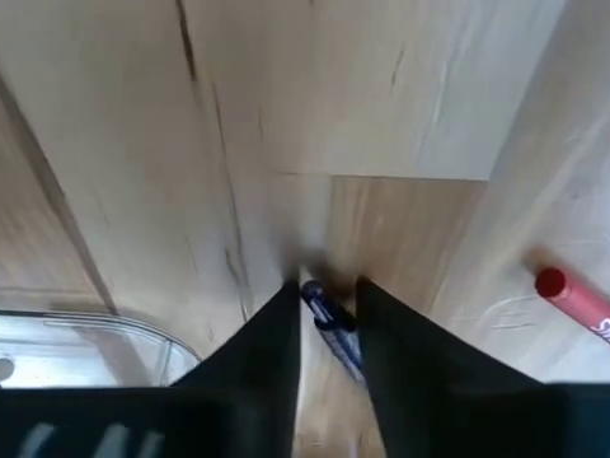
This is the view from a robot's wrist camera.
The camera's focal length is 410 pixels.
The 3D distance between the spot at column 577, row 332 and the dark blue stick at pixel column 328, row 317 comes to 7.9 centimetres.
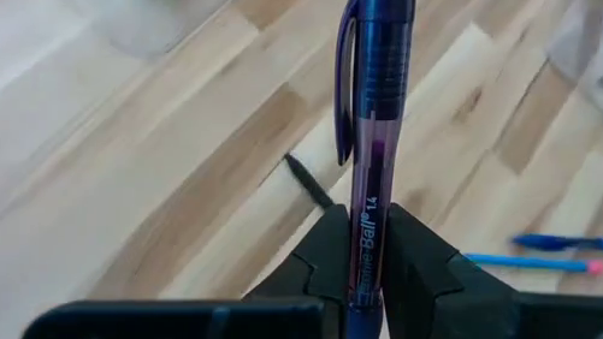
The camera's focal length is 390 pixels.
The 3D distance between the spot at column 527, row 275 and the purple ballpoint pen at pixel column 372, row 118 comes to 33.4 centimetres.
